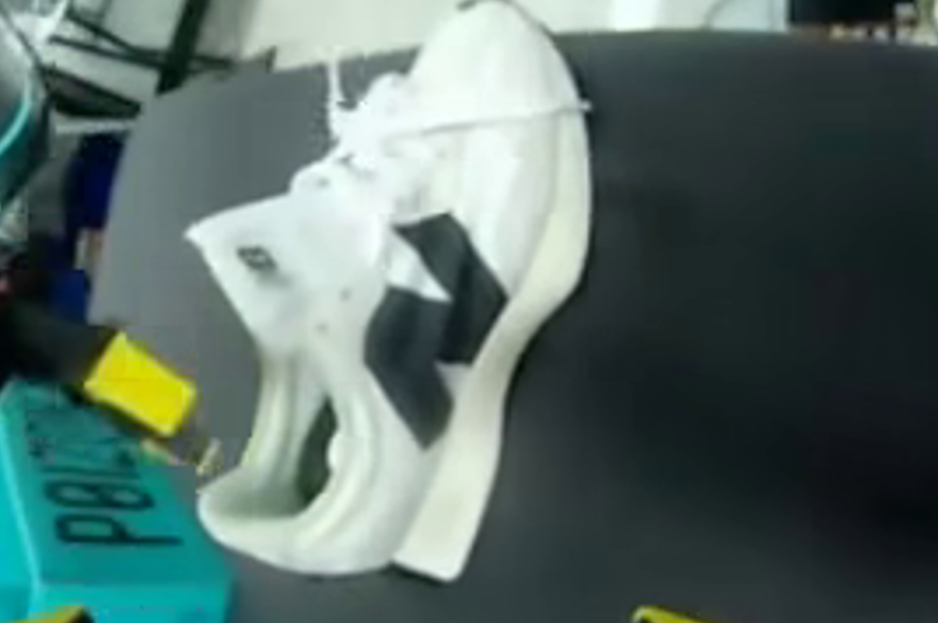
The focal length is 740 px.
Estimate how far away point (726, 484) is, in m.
0.250
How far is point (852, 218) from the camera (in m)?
0.221
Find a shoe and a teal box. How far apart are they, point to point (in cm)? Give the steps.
Shoe: at (390, 288), depth ~ 31.1 cm
Teal box: at (78, 519), depth ~ 55.1 cm
Difference in the image plane ~ 29.1 cm
Depth difference = 55.1 - 31.1 = 24.0 cm
Total distance = sqrt(difference in the image plane**2 + depth difference**2) = sqrt(29.1**2 + 24.0**2) = 37.7 cm
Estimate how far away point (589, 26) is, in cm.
131.3
